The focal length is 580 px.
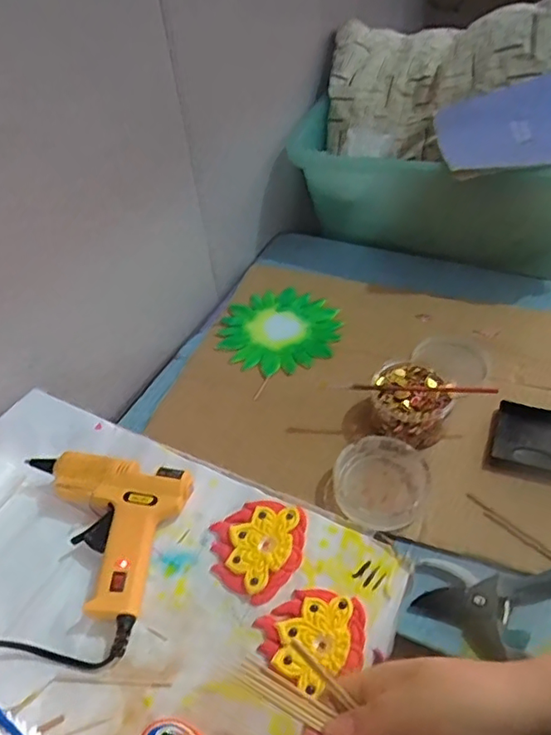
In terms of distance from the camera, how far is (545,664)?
1.014ft

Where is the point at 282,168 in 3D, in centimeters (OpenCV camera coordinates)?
(1.2, -33.5, 96.9)

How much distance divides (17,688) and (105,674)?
0.203 feet

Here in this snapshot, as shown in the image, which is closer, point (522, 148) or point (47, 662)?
point (47, 662)

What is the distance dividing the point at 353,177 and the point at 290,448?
46.8cm

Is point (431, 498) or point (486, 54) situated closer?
point (431, 498)

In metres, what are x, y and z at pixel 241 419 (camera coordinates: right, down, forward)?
(-0.044, 0.067, 0.739)

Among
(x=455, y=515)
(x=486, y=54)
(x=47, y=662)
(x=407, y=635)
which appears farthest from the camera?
(x=486, y=54)

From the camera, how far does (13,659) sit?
0.416m

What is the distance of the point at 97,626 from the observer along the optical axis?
427 millimetres

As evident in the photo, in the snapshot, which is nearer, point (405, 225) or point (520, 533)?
point (520, 533)

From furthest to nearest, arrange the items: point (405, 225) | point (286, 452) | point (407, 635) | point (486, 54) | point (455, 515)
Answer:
point (405, 225), point (486, 54), point (286, 452), point (455, 515), point (407, 635)

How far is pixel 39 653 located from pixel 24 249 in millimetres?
376

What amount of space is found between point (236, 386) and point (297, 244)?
0.354 meters

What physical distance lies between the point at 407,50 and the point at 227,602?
2.889 ft

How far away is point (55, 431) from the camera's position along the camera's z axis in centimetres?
56.0

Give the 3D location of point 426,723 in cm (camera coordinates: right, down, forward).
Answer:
(7.5, 17.8, 28.7)

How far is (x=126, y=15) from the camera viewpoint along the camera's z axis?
0.600 metres

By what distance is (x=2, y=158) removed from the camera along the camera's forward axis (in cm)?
53.5

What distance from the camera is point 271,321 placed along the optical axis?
0.859 metres

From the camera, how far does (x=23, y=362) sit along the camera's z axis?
1.980 ft

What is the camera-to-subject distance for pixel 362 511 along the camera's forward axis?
60.4 cm

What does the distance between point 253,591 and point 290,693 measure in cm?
10.3
